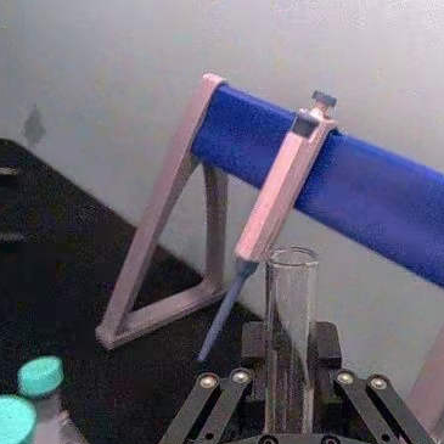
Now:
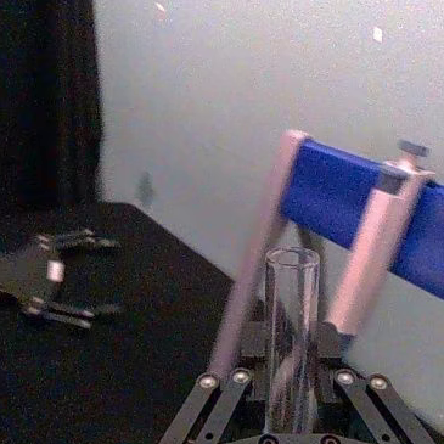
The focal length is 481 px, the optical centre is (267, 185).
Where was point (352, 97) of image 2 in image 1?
[262, 49]
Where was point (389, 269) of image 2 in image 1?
[294, 205]
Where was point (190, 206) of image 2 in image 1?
[85, 146]
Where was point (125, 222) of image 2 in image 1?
[10, 159]
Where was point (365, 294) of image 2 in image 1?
[273, 227]
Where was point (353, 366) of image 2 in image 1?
[246, 300]
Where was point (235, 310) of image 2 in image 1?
[142, 245]
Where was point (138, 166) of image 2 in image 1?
[24, 101]
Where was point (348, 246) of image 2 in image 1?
[260, 185]
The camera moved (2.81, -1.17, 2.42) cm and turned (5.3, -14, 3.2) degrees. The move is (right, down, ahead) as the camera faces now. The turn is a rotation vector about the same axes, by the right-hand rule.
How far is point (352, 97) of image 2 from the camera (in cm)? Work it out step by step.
In image 1: (262, 49)
Lens distortion: small
With the camera's turn undone = (262, 49) rotated by (-5.3, 14, -3.2) degrees = (374, 90)
Parallax in x = 374 − 352 = 22 px
Pixels from centre = 374 − 267 = 107 px
Depth = (focal length × move right − pixels from centre × move ahead) ÷ parallax = (481 × 2.81 − 107 × 2.42) ÷ 22 = (1351.61 − 258.94) ÷ 22 = 1092.67 ÷ 22 = 49.7 cm
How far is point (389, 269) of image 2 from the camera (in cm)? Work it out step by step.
In image 1: (294, 205)
Lens distortion: small
With the camera's turn undone = (294, 205) rotated by (-5.3, 14, -3.2) degrees = (419, 247)
Parallax in x = 419 − 389 = 30 px
Pixels from centre = 419 − 267 = 152 px
Depth = (focal length × move right − pixels from centre × move ahead) ÷ parallax = (481 × 2.81 − 152 × 2.42) ÷ 30 = (1351.61 − 367.84) ÷ 30 = 983.77 ÷ 30 = 32.8 cm
